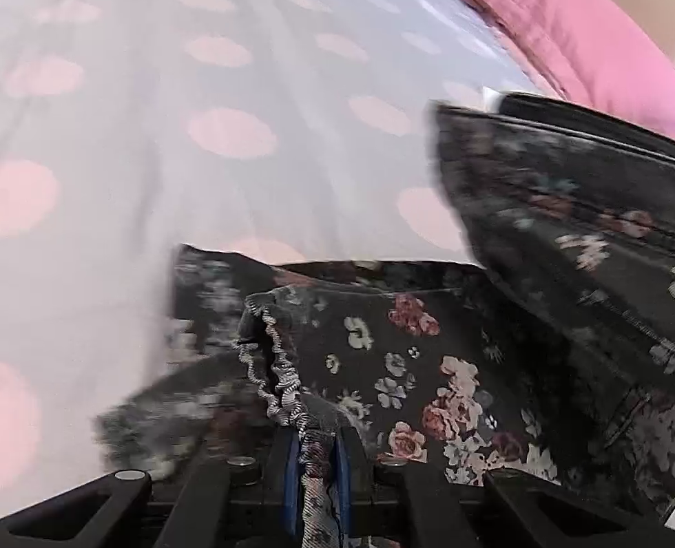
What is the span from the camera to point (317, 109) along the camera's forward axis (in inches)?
18.41

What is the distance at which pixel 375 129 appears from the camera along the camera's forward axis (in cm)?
48.4

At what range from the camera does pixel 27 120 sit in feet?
1.045

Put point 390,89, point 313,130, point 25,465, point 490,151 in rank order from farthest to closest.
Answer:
point 390,89, point 313,130, point 490,151, point 25,465

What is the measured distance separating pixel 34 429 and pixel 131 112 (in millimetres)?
260

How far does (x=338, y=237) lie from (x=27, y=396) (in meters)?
0.227

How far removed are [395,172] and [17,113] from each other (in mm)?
316

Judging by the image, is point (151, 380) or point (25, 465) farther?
point (151, 380)

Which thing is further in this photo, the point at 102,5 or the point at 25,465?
the point at 102,5

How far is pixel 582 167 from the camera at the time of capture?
20.4 centimetres

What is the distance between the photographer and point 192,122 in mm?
385

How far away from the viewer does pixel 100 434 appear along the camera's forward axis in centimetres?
20.8

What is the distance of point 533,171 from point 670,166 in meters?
0.063

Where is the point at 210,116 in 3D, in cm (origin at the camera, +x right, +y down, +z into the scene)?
(-10.2, -12.9, 39.8)

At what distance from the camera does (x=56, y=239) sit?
10.44 inches

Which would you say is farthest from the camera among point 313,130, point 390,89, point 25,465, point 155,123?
point 390,89

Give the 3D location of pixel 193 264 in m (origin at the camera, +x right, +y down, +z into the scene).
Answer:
(-0.071, -0.005, 0.249)

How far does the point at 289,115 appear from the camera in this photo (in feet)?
1.453

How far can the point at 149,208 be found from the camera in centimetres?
30.8

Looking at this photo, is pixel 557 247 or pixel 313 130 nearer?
pixel 557 247

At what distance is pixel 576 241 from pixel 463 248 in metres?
0.203

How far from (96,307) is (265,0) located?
54.1 centimetres

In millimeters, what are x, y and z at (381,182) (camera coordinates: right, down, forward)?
(37, -77, 427)
